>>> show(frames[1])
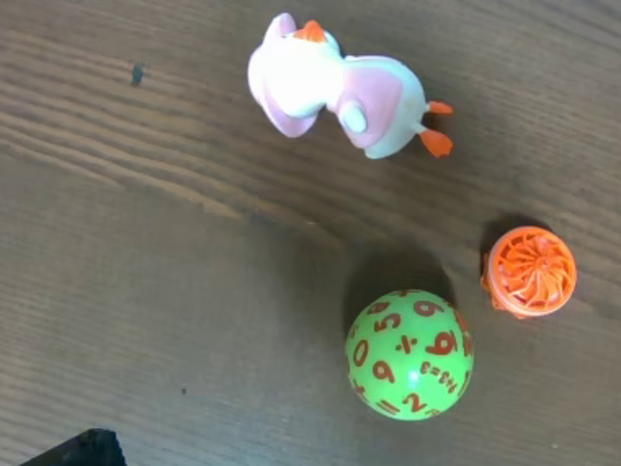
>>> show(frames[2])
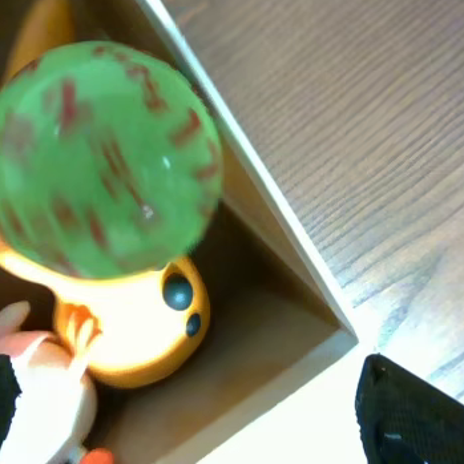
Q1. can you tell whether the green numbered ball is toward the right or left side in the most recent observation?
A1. left

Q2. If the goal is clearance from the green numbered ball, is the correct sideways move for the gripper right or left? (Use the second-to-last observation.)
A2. left

